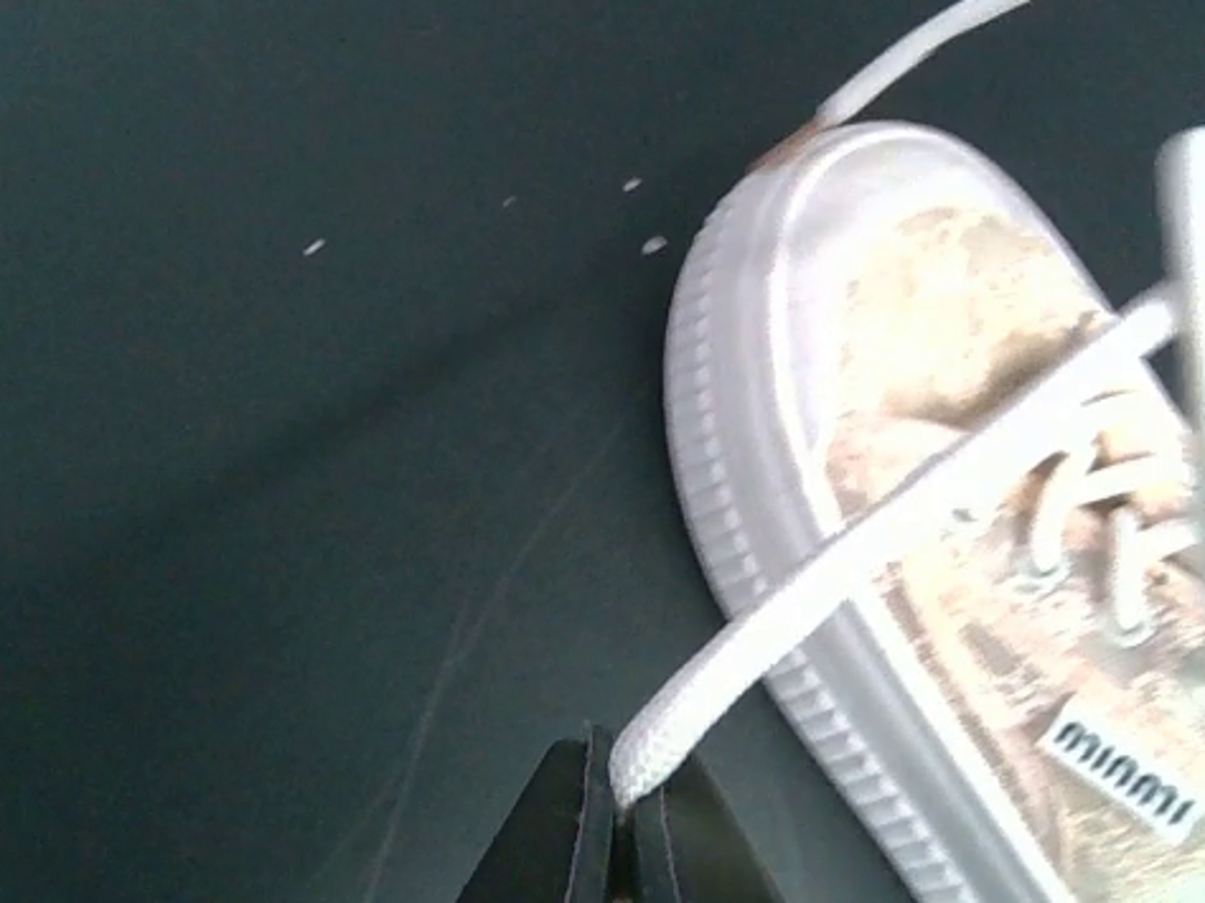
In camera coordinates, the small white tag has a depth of 16.4 centimeters.
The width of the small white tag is 1.0 centimeters.
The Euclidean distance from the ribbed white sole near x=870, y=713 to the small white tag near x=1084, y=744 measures 3.7 centimeters.
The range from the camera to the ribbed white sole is 18.6 centimeters.
